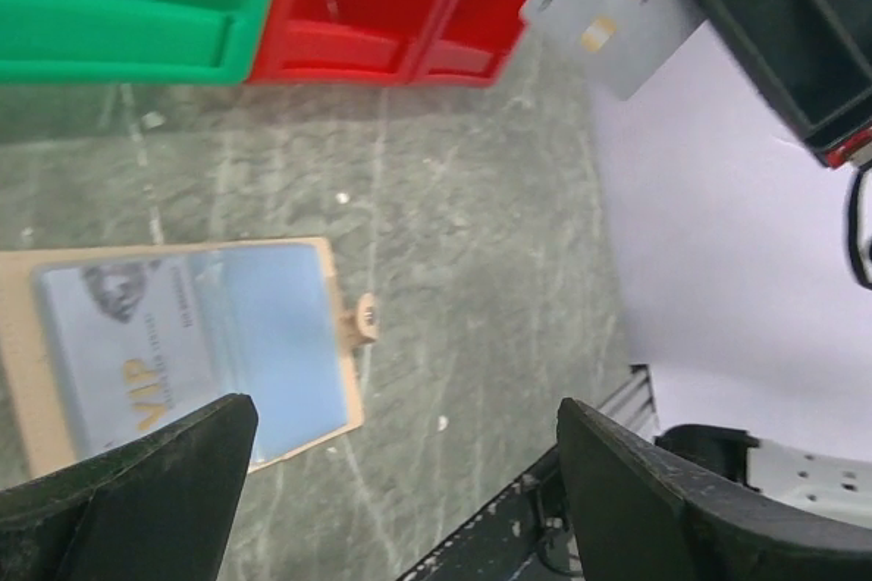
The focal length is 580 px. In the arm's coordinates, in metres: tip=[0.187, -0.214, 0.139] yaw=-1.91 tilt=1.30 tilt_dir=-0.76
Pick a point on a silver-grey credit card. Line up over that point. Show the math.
Silver-grey credit card: at (623, 28)
Spot straight below the gripper: (155, 426)
Offset right in the picture ≈ 0.055 m
Offset up in the picture ≈ 0.133 m
Picture right, in the arm's axes = (cos(yaw), sin(yaw)) = (cos(-1.91), sin(-1.91)) = (-0.333, -0.943)
Picture up, in the arm's axes = (-sin(yaw), cos(yaw)) = (0.943, -0.333)
Move = offset right · picture right + offset up · picture up = 0.055 · (-0.333, -0.943) + 0.133 · (0.943, -0.333) = (0.107, -0.096) m
Goal = tip + move = (0.187, -0.214) + (0.107, -0.096) = (0.294, -0.310) m
Length of the move = √(0.107² + (-0.096)²) = 0.144 m
Lined up already (within 0.02 m)? 0.144 ≥ 0.02, so no
